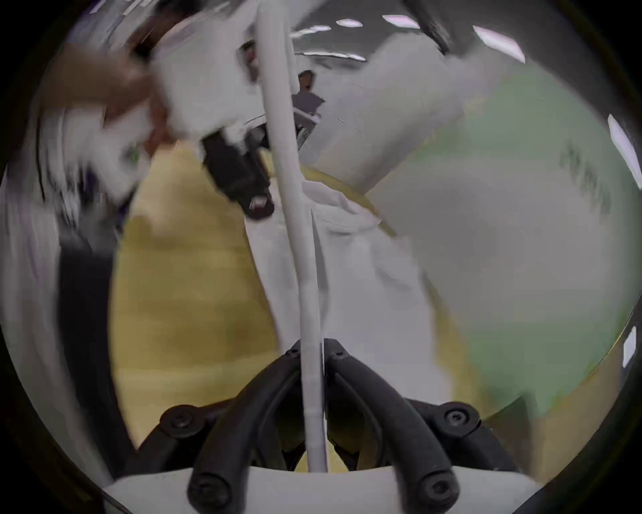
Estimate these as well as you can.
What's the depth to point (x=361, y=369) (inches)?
2.9
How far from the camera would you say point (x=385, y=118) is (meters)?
0.536
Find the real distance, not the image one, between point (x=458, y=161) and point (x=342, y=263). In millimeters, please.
588
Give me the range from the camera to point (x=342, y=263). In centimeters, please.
35.6
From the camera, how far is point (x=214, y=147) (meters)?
0.130
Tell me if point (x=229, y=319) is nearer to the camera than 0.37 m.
Yes
